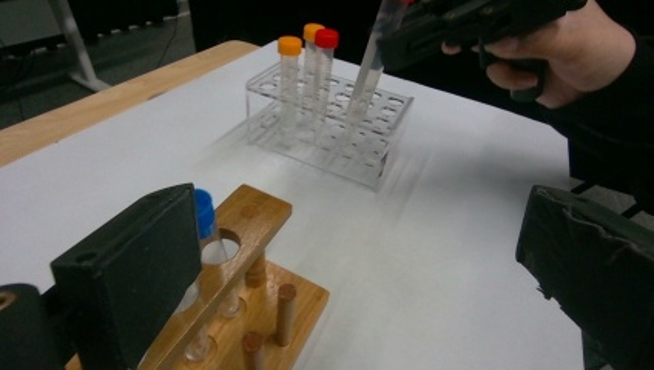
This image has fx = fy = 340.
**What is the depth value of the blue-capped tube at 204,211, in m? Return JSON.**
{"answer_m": 0.139}

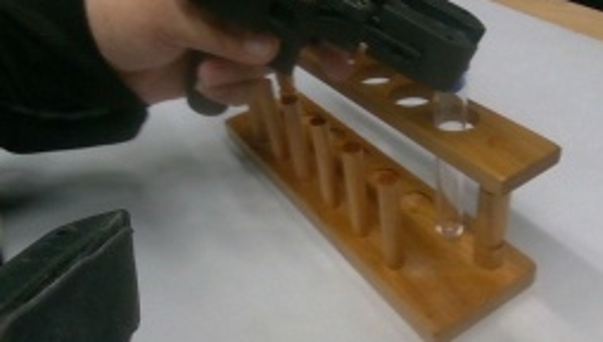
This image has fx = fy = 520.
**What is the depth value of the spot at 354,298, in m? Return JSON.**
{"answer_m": 0.267}

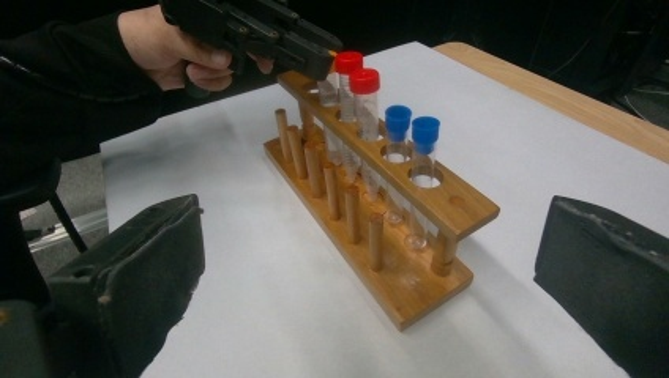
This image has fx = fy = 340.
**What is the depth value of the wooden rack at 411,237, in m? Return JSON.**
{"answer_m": 0.266}

